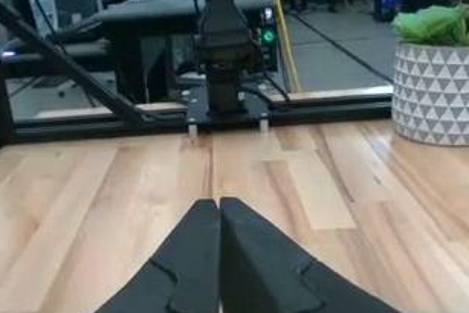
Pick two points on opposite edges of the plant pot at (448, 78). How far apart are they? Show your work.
True size ≈ 12.0 cm
Edges: (452, 48), (452, 144)
Size in the image = 144 − 48 = 96 px
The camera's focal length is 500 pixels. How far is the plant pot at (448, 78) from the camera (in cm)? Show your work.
Depth = focal length × true size ÷ size in the image = 500 × 12.0 ÷ 96 = 62.5 cm
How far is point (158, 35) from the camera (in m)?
1.239
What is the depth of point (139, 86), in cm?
129.2
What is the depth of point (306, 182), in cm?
56.1
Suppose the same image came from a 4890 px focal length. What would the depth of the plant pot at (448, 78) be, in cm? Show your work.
Depth = focal length × true size ÷ size in the image = 4890 × 12.0 ÷ 96 = 611.2 cm
